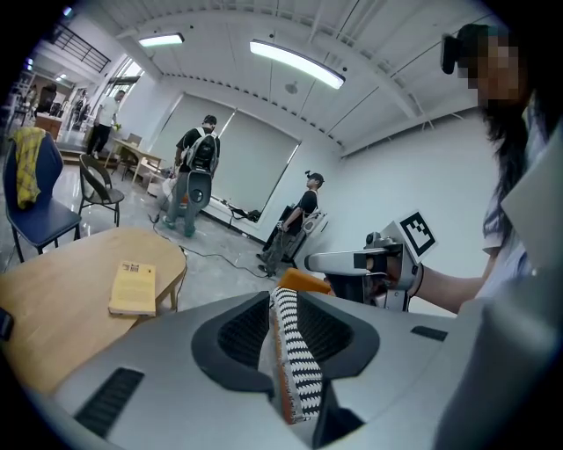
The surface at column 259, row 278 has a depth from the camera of 171.2 centimetres.
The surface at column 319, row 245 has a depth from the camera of 207.9 centimetres.
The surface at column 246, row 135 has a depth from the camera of 252.2 centimetres.
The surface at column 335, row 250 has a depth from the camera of 168.1 centimetres.
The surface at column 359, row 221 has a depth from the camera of 152.4 centimetres.
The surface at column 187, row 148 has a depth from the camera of 124.7 centimetres.
